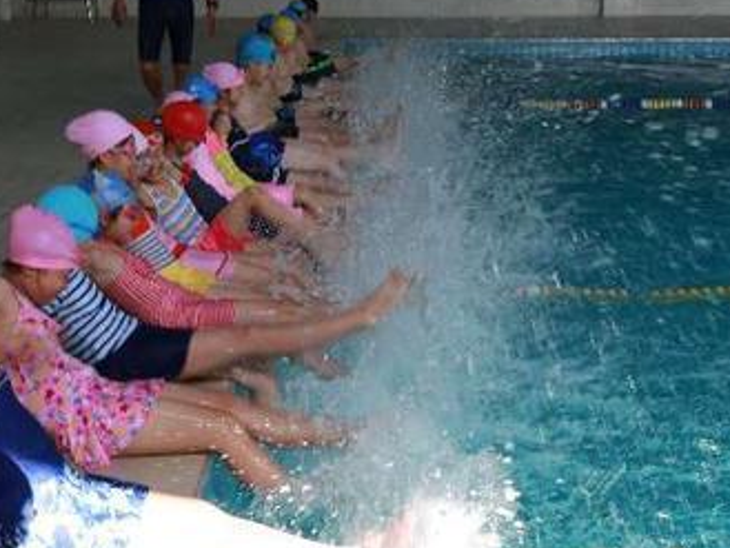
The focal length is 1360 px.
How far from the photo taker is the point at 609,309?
17.7 ft

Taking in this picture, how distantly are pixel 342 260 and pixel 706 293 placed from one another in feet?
4.89

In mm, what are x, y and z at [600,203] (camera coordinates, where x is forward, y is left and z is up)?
(7420, -1281, 387)

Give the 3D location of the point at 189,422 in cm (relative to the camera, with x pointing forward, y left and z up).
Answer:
(344, 44, -38)

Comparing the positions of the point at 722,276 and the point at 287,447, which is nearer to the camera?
the point at 287,447

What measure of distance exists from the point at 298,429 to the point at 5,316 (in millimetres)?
1028

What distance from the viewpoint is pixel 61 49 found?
13.4m

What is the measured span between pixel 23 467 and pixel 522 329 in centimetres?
276

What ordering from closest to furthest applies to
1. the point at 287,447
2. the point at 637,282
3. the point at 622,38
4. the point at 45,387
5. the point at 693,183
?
the point at 45,387 → the point at 287,447 → the point at 637,282 → the point at 693,183 → the point at 622,38

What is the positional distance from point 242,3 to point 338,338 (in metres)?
14.0

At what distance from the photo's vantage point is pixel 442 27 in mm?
15815

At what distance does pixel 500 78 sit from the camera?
491 inches

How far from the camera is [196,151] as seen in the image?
5411mm

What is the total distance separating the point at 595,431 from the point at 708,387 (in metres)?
0.58

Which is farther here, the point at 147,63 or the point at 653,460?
the point at 147,63

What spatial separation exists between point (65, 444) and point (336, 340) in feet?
3.70

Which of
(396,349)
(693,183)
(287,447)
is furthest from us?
(693,183)

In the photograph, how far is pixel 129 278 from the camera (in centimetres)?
396

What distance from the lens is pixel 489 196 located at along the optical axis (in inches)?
293

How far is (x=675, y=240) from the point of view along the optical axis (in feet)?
21.5

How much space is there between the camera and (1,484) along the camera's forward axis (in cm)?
263

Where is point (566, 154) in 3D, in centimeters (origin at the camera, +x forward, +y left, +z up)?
(889, -132, 78)

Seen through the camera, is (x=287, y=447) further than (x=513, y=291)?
No
